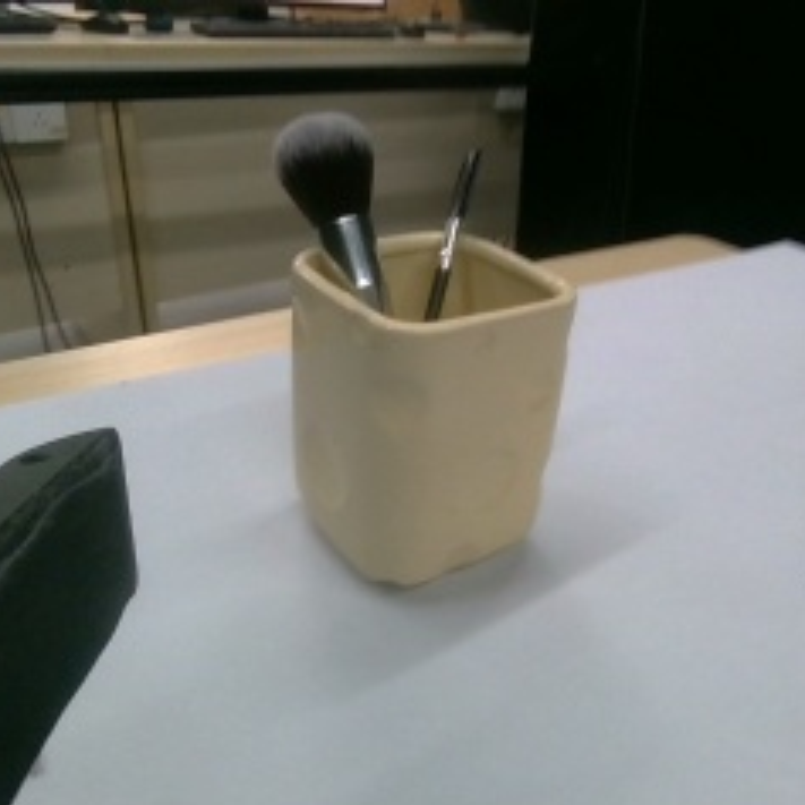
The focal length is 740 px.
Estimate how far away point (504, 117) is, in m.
1.807
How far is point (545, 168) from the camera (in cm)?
144.9
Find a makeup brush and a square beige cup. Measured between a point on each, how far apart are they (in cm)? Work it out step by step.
Makeup brush: pixel (324, 144), depth ≈ 24.7 cm
Square beige cup: pixel (429, 399), depth ≈ 22.7 cm
Difference across the image ≈ 9.3 cm
Depth difference = 24.7 − 22.7 = 2.0 cm
Total distance = √(difference across the image² + depth difference²) = √(9.3² + 2.0²) = 9.5 cm
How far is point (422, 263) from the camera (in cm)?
29.5
